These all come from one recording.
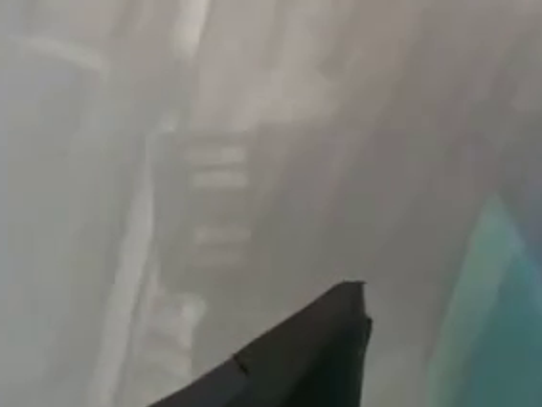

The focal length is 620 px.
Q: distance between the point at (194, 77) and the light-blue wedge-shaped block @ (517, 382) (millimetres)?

90 mm

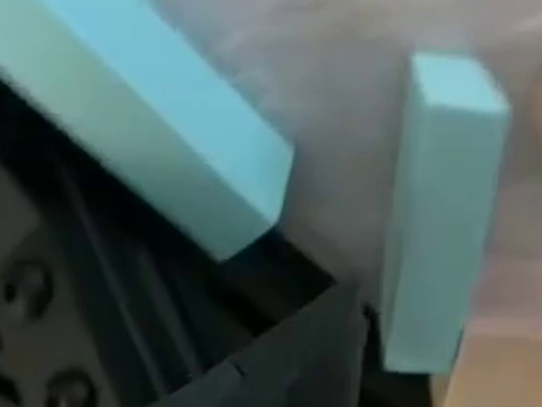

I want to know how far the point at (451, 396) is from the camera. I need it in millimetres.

129 mm

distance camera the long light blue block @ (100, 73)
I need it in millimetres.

104 mm

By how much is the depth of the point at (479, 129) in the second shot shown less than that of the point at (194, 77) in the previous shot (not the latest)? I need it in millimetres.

20 mm

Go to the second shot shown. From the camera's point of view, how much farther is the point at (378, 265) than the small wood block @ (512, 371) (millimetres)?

32 mm

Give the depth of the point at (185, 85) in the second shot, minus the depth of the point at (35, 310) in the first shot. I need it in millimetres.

-21 mm

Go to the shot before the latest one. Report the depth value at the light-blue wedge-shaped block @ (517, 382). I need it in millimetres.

124 mm

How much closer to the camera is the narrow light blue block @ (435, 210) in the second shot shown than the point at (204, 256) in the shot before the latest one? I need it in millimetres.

20 mm

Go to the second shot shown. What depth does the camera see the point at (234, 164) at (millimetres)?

115 mm

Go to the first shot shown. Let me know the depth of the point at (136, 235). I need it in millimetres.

131 mm

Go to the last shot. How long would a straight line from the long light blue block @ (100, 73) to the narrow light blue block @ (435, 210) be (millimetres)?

59 mm

